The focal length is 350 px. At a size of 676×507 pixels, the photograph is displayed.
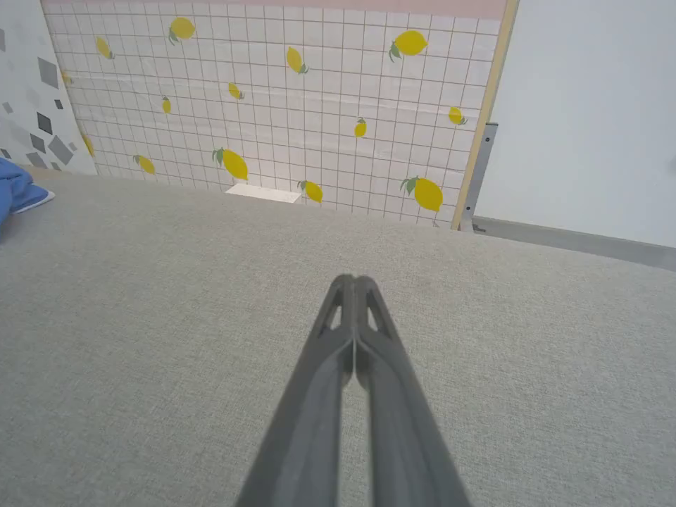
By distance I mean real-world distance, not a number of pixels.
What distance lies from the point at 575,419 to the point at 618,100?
0.988m

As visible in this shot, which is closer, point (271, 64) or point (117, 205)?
point (117, 205)

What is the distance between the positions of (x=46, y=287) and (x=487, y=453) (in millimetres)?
408

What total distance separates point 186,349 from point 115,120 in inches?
44.49

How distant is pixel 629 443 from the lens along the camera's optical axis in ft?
0.750

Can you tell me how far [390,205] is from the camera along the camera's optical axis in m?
1.002

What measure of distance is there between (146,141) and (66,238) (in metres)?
0.841

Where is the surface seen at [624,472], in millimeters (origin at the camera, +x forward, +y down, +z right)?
(214, 141, 184)

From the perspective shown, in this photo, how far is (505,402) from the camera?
0.251 metres

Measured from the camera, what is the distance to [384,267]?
1.257ft

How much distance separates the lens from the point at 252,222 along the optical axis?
456mm

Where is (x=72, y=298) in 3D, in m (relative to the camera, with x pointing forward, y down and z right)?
(0.323, 0.042, -0.247)

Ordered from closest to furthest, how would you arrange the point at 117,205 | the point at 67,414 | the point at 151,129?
the point at 67,414 → the point at 117,205 → the point at 151,129

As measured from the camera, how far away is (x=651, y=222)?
100.0cm

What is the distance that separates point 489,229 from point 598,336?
886 mm

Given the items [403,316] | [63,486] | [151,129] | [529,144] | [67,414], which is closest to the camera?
[63,486]

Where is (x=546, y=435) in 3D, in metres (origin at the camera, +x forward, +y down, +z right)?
(0.232, 0.124, 0.142)

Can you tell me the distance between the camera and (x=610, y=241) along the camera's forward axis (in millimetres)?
1060

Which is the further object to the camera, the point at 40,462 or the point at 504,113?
the point at 504,113

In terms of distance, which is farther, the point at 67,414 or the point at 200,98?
the point at 200,98

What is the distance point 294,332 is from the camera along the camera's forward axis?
0.299 meters

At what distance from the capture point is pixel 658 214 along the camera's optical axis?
3.221 ft

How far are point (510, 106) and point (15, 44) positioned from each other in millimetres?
1518
